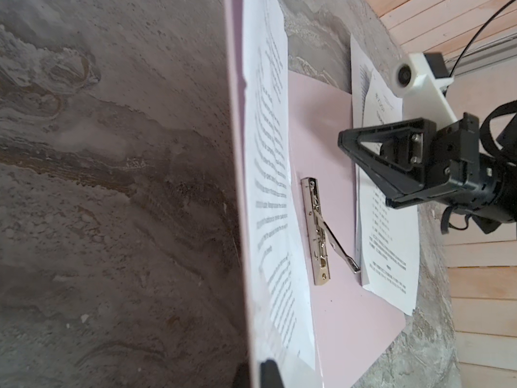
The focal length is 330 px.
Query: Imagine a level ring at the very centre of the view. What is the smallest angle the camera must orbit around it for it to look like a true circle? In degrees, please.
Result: 50 deg.
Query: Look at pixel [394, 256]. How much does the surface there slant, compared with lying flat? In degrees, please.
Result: 1 deg.
